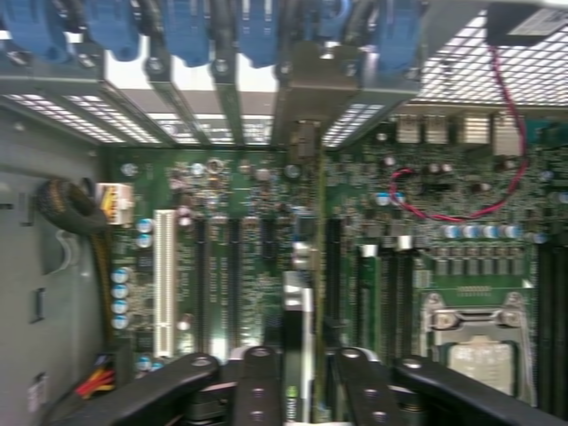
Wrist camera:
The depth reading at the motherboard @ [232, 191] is 21.8 cm.
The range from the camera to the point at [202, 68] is 11.1 cm.
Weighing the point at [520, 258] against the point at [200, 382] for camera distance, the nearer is the point at [200, 382].
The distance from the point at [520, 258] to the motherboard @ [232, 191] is 19.5 cm.
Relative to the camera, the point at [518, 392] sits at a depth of 22.5 cm.
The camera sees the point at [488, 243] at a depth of 22.9 cm.
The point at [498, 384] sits 22.3 cm from the camera.
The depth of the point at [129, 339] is 21.0 cm.
